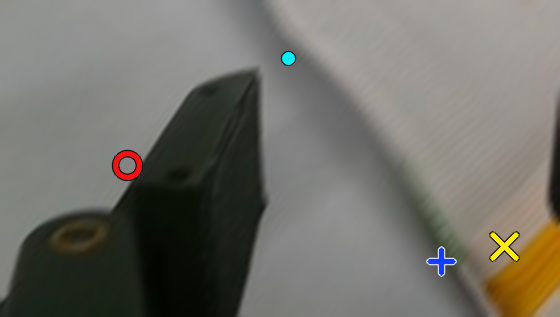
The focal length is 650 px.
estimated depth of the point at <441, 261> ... 13.9 cm.
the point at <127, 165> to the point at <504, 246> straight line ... 8.1 cm.
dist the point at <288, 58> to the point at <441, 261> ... 5.5 cm.
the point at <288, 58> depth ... 14.0 cm.
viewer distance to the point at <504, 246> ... 14.0 cm.
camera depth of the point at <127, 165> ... 13.0 cm.
